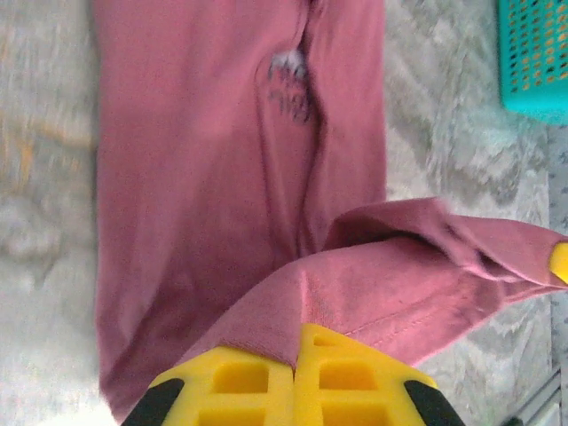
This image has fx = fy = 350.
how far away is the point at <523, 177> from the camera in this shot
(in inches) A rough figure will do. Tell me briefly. Close to 20 inches.
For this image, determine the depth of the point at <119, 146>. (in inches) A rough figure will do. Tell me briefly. Roughly 7 inches.
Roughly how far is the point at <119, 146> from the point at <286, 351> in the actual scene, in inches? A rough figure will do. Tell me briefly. Close to 5 inches.
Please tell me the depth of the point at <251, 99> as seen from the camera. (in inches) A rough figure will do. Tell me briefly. Around 8 inches.
